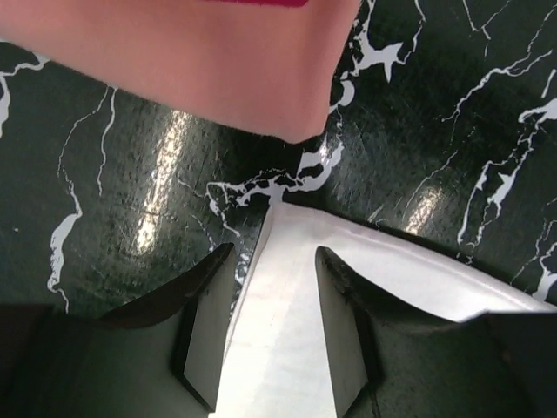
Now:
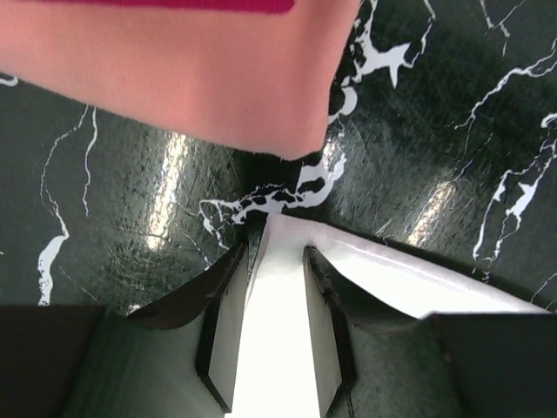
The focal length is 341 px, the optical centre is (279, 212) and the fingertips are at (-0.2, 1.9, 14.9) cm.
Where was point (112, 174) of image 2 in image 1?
[126, 156]
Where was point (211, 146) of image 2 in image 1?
[219, 131]
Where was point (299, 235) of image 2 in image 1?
[300, 221]
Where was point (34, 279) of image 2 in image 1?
[46, 256]
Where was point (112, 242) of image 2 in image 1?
[123, 221]
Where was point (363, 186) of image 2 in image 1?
[358, 173]
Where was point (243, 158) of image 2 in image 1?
[249, 143]
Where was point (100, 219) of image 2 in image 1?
[112, 199]
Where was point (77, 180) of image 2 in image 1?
[93, 161]
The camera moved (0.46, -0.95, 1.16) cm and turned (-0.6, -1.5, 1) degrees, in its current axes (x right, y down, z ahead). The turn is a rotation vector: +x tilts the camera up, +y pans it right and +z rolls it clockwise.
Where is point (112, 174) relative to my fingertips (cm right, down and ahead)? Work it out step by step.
Same point in image 1: (126, 156)
Lens distortion: small
Corrected for the turn = (126, 156) rotated by (0.6, 1.5, -1) degrees = (135, 156)
Disparity in x = 135 - 112 = 23 px
Pixels from centre = 135 - 279 = -144 px
Depth = (focal length * move right - pixels from centre * move ahead) / disparity = (341 * 0.46 - (-144) * 1.16) / 23 = (156.86 - (-167.04)) / 23 = 323.9 / 23 = 14.1 cm
Right of the camera = (x - centre x) * depth / focal length = (112 - 279) * 14.1 / 341 = -6.9 cm
Down from the camera = (y - centre y) * depth / focal length = (174 - 212) * 14.1 / 341 = -1.6 cm
From the fingertips = (right, down, depth) - fingertips = (-6.9, -1.6, 14.1) - (-0.2, 1.9, 14.9) = (-6.7, -3.5, -0.8) cm
Between the fingers? no
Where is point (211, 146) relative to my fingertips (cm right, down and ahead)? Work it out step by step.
Same point in image 1: (219, 131)
Lens distortion: small
Corrected for the turn = (219, 131) rotated by (0.6, 1.5, -1) degrees = (227, 129)
Disparity in y = 129 - 146 = -17 px
Pixels from centre = 129 - 212 = -83 px
Depth = (focal length * move down - pixels from centre * move ahead) / disparity = (341 * (-0.95) - (-83) * 1.16) / (-17) = (-323.95 - (-96.28)) / (-17) = -227.67 / (-17) = 13.4 cm
Right of the camera = (x - centre x) * depth / focal length = (211 - 279) * 13.4 / 341 = -2.7 cm
Down from the camera = (y - centre y) * depth / focal length = (146 - 212) * 13.4 / 341 = -2.6 cm
From the fingertips = (right, down, depth) - fingertips = (-2.7, -2.6, 13.4) - (-0.2, 1.9, 14.9) = (-2.5, -4.5, -1.5) cm
Between the fingers? no
